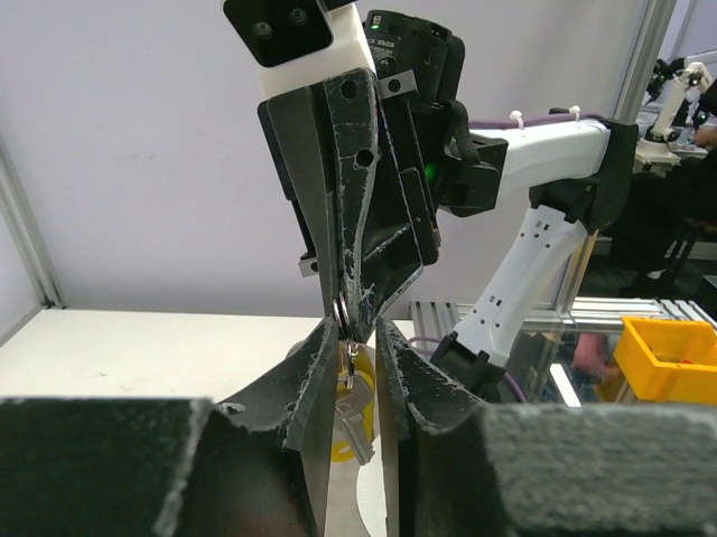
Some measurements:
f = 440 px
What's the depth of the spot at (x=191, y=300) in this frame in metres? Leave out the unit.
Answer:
0.870
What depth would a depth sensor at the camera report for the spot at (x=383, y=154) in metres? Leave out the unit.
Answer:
0.209
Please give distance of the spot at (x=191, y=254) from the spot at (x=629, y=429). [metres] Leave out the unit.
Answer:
0.851
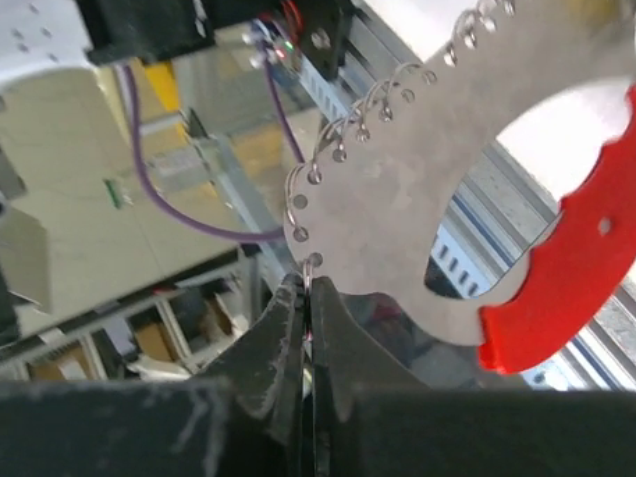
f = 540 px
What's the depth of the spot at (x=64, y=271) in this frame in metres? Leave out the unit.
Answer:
2.586
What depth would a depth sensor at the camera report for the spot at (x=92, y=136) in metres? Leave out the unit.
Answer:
2.909
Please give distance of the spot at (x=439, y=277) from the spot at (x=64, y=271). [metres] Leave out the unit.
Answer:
2.556
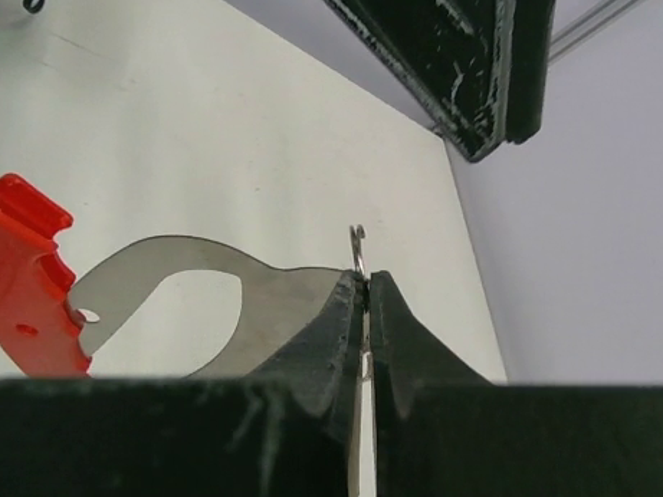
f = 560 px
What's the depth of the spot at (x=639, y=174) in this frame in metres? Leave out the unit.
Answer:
0.758
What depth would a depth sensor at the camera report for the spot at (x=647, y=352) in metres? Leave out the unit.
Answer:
0.694
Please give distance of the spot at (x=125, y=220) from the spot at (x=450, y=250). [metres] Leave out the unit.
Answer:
0.510
